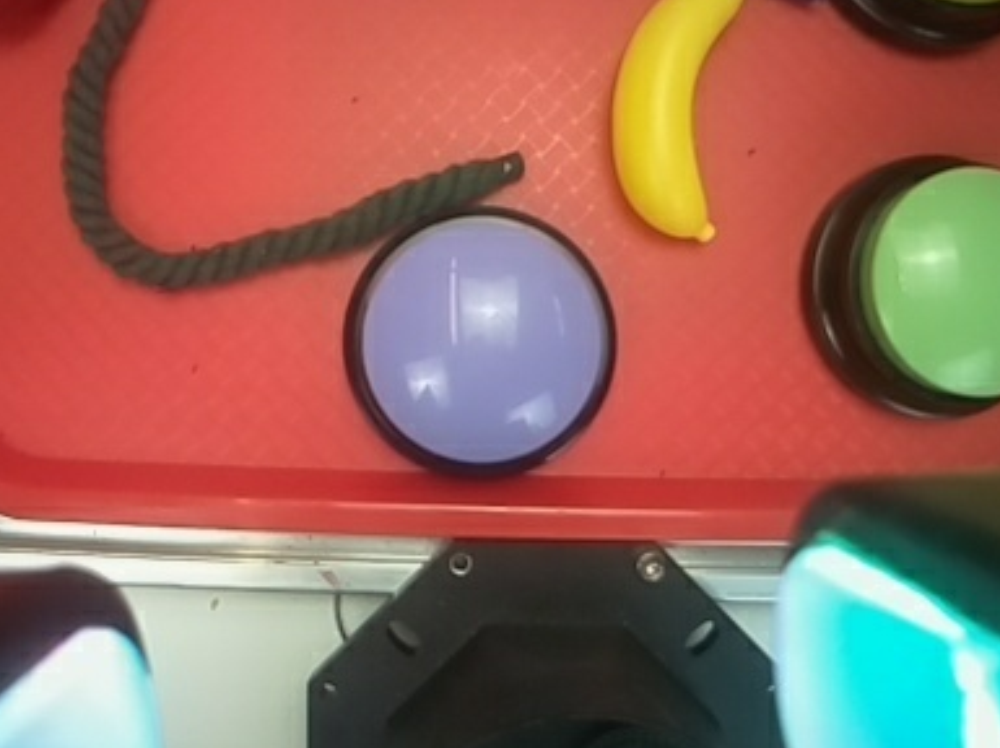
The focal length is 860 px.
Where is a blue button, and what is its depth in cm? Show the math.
Pixel: (481, 333)
Edge pixels: (346, 342), (611, 342)
Span in the image = 611 - 346 = 265 px
Actual span ≈ 8.0 cm
Depth = focal length × actual span / span in the image = 860 × 8.0 / 265 = 26.0 cm
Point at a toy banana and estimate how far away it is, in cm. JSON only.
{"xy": [679, 99], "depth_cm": 26.8}
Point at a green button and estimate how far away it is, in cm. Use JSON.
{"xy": [970, 279], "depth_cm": 25.3}
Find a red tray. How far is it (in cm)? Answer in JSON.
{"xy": [261, 453], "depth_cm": 28.2}
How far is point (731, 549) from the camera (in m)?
0.28
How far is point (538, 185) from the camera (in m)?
0.29
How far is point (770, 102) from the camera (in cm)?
29.1
